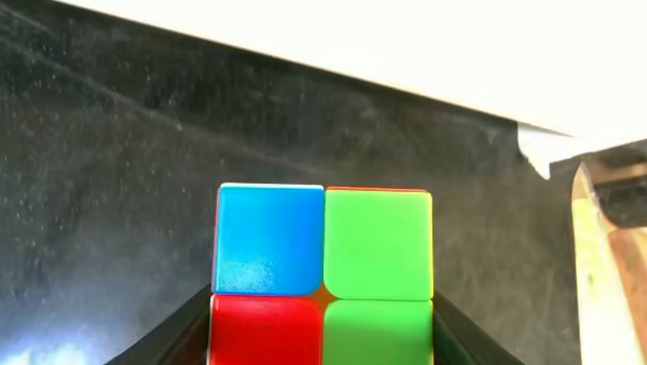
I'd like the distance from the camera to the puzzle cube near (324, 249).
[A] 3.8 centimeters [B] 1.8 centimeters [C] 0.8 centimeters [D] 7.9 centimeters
D

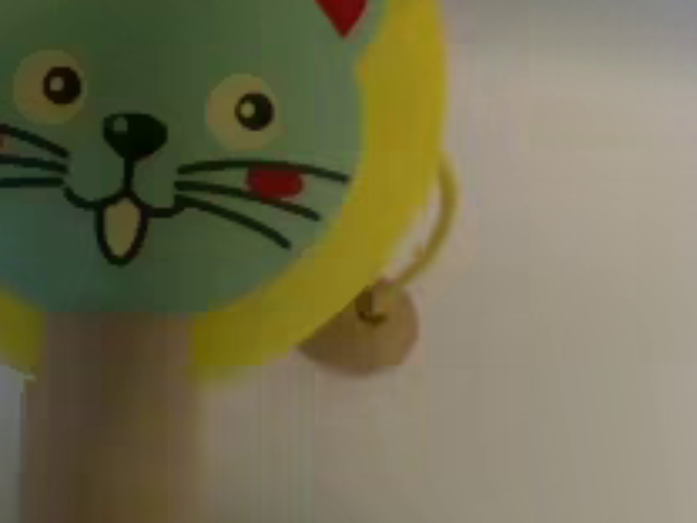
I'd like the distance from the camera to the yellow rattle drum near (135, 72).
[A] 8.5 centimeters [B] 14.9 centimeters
A

